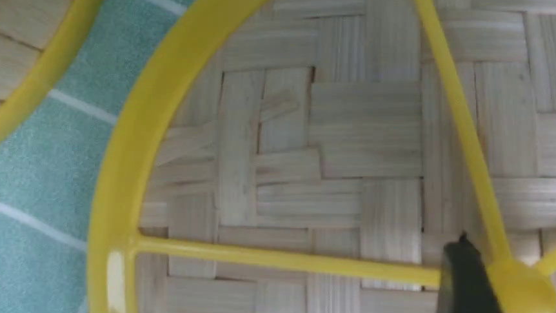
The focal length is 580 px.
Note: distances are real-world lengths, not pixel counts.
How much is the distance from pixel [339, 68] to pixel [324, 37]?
0.010 metres.
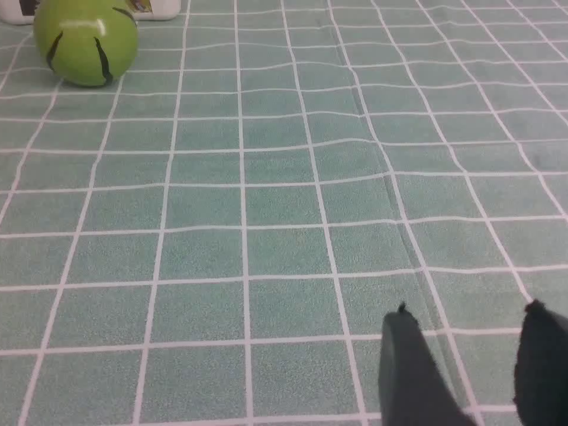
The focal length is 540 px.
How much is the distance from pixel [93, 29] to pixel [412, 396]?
0.358 metres.
